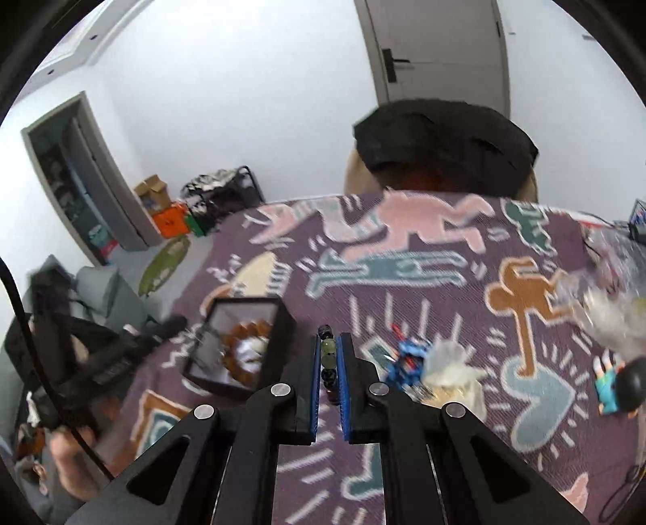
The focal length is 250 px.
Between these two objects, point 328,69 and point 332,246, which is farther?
point 328,69

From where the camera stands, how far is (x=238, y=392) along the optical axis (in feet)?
0.738

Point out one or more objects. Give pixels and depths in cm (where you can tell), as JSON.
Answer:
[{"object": "box", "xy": [242, 343], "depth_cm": 31.2}, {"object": "crumpled clear bag", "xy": [451, 363]}]

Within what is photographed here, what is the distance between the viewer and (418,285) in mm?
319

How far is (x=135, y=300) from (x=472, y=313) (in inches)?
67.98

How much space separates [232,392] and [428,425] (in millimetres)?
233

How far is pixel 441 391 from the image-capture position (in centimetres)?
21.1

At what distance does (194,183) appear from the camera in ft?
5.493

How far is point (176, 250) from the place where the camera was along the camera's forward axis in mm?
2064

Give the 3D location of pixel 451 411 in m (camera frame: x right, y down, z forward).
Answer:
(0.039, 0.041, 0.062)

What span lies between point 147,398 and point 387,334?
0.354m

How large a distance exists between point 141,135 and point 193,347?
2.453 metres

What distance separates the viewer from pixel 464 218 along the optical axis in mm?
374

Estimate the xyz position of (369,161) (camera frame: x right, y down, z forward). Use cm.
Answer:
(10.2, -28.0, 54.6)

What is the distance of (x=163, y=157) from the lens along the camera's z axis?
67.78 inches

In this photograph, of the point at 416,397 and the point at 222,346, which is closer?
the point at 416,397

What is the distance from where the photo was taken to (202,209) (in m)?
1.855

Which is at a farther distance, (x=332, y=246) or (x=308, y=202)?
(x=308, y=202)
